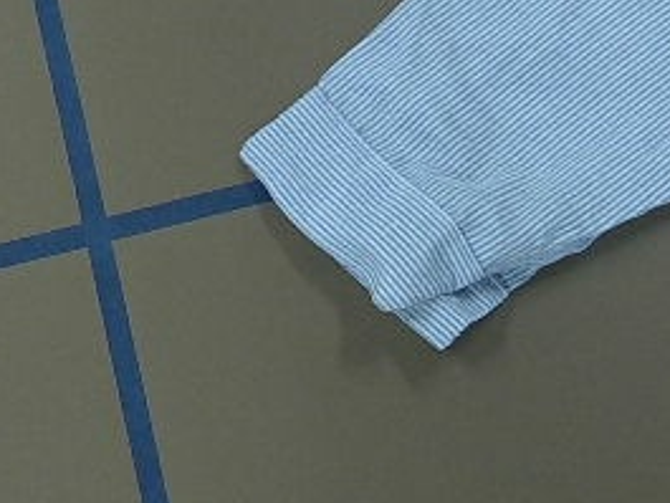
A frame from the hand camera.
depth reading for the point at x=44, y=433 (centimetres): 46.0
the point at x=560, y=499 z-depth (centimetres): 46.2
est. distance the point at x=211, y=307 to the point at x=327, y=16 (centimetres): 13.0
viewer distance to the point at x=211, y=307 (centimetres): 46.9
